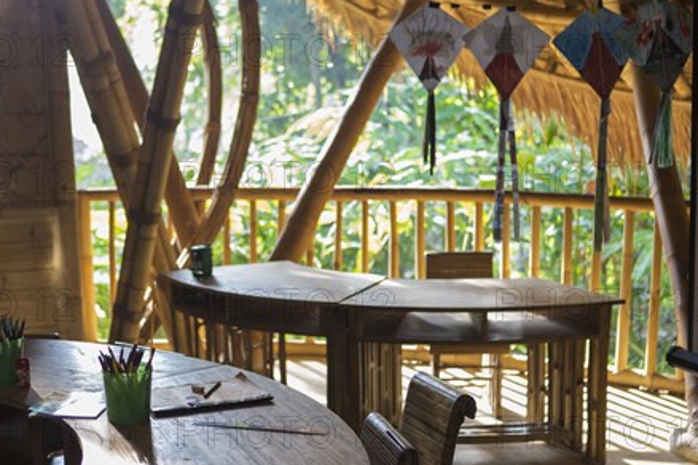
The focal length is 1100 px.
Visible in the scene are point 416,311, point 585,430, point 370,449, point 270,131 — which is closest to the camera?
point 370,449

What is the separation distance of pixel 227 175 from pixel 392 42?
40.1 inches

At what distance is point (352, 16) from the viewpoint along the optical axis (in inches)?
232

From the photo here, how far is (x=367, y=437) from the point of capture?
2.52 m

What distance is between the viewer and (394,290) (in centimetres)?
410

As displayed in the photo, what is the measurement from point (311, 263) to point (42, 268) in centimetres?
159

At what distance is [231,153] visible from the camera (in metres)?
5.14

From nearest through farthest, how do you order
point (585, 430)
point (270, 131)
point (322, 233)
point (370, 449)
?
point (370, 449) < point (585, 430) < point (322, 233) < point (270, 131)

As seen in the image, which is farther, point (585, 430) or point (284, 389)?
point (585, 430)

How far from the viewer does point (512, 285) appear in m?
4.20

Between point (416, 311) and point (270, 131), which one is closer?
point (416, 311)

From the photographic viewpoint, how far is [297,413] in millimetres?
2503

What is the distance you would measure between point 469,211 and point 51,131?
464 cm

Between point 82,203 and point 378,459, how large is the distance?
331 centimetres

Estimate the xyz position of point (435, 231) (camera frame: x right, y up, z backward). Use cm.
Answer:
(77, 1, -978)

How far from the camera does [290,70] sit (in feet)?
35.3

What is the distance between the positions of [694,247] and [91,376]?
6.98ft

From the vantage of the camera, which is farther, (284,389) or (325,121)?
(325,121)

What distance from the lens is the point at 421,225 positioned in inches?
215

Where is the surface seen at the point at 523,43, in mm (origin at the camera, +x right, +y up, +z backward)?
(693, 750, -4382)

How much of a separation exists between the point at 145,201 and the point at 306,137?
5.16m

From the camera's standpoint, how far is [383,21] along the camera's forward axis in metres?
5.87

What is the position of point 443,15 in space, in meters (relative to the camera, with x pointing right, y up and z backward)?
(0.39, 0.89, -4.49)
